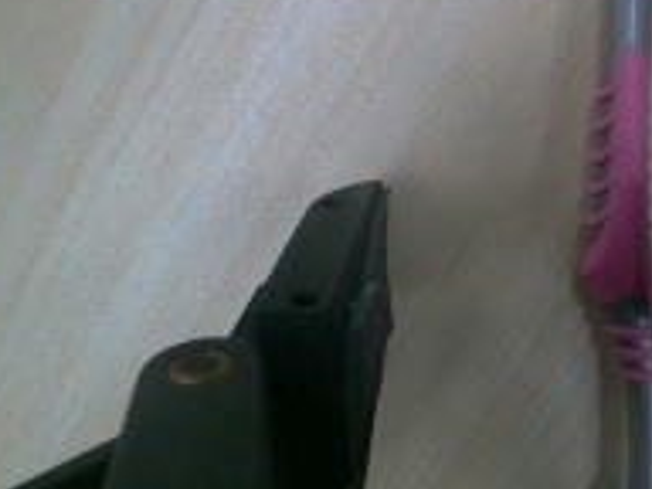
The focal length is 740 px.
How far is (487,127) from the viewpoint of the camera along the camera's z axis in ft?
0.38

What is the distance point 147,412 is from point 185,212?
0.06 m

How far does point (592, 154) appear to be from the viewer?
114 millimetres

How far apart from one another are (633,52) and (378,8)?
1.61 inches

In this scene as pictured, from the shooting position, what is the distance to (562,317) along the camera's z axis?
11.9cm

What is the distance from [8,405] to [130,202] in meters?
0.04

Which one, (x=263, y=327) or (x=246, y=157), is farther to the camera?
(x=246, y=157)

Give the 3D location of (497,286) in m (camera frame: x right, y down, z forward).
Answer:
(0.028, 0.007, 0.120)

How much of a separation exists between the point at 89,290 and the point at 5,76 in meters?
0.04

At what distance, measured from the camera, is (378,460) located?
12.6 centimetres

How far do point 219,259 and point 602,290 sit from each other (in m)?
0.06

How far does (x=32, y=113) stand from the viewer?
12.4cm

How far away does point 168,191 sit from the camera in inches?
4.87

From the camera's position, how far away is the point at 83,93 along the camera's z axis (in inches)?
4.83

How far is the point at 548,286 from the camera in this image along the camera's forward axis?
119 millimetres

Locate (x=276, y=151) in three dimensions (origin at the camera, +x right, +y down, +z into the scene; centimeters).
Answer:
(-0.7, -1.5, 12.1)

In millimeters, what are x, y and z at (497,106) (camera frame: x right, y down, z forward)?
(28, -22, 115)

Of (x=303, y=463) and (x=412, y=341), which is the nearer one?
(x=303, y=463)

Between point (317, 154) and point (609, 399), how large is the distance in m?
0.06

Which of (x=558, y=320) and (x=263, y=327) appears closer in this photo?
(x=263, y=327)

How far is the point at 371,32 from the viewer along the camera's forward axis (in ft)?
0.38
